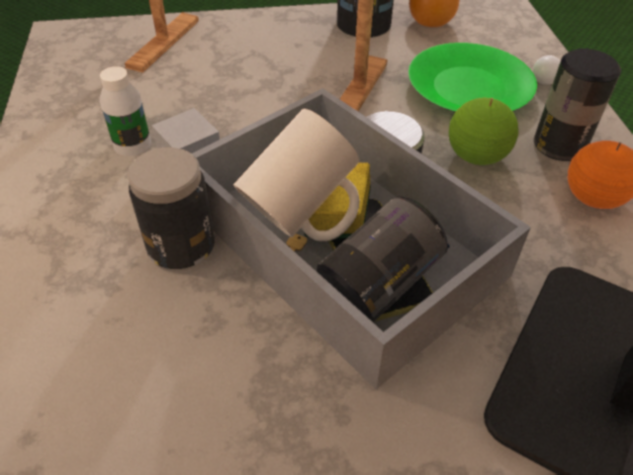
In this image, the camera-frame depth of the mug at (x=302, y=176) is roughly 56.6cm.
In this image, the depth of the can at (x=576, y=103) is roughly 69.8cm.
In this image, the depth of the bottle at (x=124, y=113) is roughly 71.5cm.
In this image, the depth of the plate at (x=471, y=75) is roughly 88.1cm.
